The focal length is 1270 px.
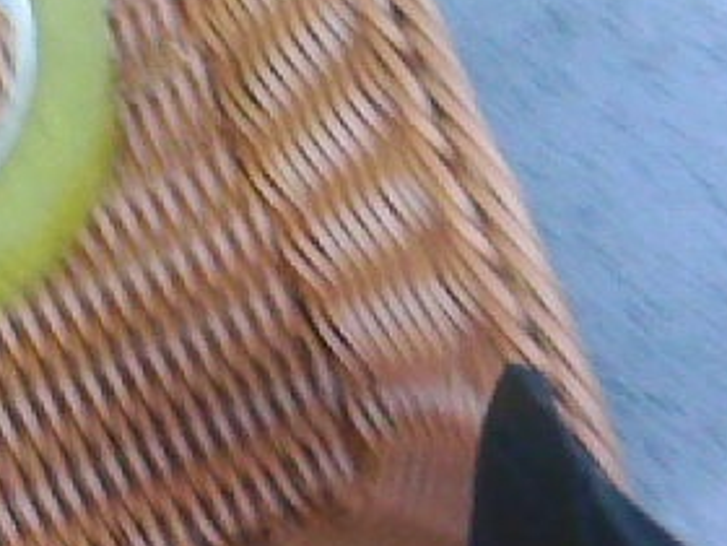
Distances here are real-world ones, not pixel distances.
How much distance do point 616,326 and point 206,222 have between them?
0.335ft

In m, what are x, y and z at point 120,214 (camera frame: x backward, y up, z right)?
(-0.294, 0.014, -0.057)

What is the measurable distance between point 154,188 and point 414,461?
87mm

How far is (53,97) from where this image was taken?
0.245 metres

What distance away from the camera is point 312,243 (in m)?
0.287

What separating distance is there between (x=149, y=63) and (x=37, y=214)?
0.235 ft

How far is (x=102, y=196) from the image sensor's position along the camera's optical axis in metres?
0.293

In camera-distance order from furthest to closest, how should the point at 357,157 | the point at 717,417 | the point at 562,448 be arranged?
the point at 717,417 → the point at 357,157 → the point at 562,448

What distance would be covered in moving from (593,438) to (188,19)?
0.455 feet

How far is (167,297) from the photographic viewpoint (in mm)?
291

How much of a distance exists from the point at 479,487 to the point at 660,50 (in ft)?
0.757

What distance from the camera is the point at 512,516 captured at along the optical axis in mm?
113

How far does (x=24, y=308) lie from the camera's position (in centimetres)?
28.5

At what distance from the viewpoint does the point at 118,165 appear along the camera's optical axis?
29.5cm

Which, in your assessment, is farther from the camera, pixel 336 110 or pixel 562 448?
pixel 336 110

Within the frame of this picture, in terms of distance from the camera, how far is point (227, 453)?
285 millimetres

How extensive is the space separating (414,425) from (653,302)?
0.076 metres

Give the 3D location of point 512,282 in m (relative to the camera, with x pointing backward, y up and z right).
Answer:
(-0.245, -0.002, 0.028)

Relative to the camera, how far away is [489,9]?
32.7 cm

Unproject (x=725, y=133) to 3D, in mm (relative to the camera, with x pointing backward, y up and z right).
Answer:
(-328, 35, 89)

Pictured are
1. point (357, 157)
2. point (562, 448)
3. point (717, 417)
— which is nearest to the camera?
point (562, 448)

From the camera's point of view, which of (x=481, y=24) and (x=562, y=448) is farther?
(x=481, y=24)
